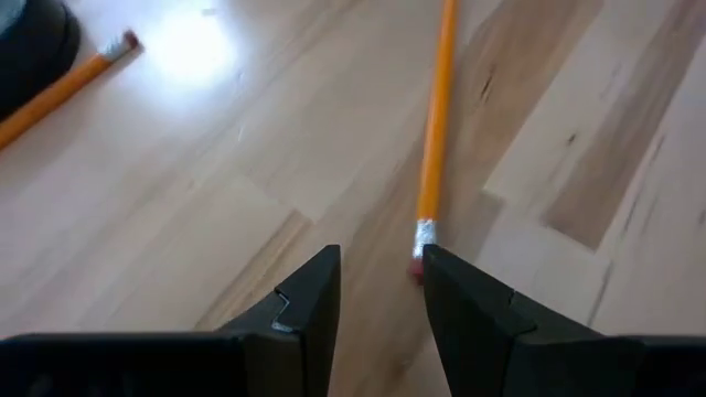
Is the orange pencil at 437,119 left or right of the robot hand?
For the orange pencil at 437,119, it's right.

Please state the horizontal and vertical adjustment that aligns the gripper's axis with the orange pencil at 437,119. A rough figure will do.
Go 3 cm to the right and 4 cm up.

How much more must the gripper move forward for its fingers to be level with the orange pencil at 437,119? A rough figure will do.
Close to 6 cm.

